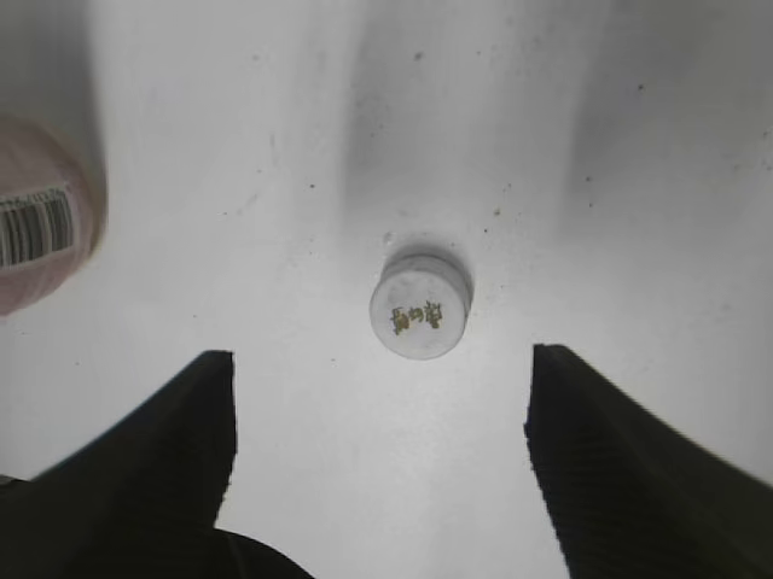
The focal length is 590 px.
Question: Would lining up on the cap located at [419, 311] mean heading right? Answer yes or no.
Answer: Yes

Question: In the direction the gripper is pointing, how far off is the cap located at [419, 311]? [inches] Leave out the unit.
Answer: 2.0

